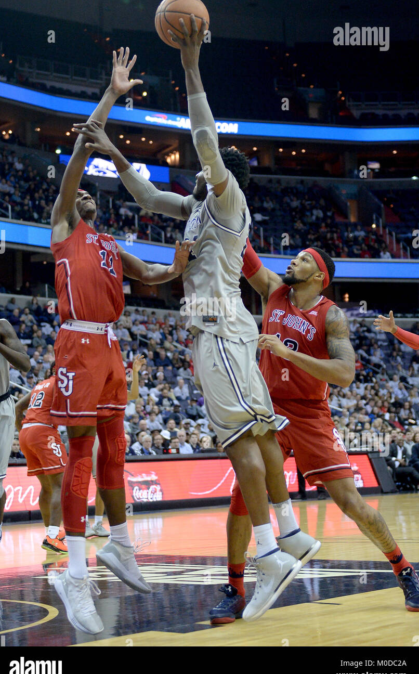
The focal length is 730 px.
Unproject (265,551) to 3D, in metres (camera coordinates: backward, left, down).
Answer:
(-3.85, -0.29, 1.12)

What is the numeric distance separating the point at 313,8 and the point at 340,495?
34277 millimetres

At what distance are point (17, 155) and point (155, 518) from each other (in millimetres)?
20106

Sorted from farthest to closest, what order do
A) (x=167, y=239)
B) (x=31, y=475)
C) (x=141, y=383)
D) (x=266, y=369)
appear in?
(x=167, y=239) > (x=141, y=383) > (x=31, y=475) > (x=266, y=369)

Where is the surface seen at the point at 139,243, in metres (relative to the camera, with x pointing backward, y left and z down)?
(-26.67, 2.56, -3.39)

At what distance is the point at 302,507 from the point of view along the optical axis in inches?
544

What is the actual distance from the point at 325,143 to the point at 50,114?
13.1 metres

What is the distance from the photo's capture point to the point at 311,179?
114 feet

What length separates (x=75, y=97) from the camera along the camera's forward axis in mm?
28798

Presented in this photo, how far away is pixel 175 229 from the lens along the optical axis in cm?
2969

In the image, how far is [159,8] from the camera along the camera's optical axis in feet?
14.5

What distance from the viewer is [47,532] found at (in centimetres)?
816

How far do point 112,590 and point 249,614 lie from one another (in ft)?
5.98

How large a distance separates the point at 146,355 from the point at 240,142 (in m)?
16.9

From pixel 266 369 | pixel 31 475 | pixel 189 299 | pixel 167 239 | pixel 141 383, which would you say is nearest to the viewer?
pixel 189 299

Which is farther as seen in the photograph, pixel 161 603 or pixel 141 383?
pixel 141 383

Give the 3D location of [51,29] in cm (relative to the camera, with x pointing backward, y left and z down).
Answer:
(-3175, 687, -1332)

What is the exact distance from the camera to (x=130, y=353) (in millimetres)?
20640

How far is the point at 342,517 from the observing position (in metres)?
11.8

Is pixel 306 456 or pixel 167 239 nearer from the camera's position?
pixel 306 456

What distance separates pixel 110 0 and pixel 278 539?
32.3 m

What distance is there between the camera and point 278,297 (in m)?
5.31

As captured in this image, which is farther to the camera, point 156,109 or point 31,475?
point 156,109
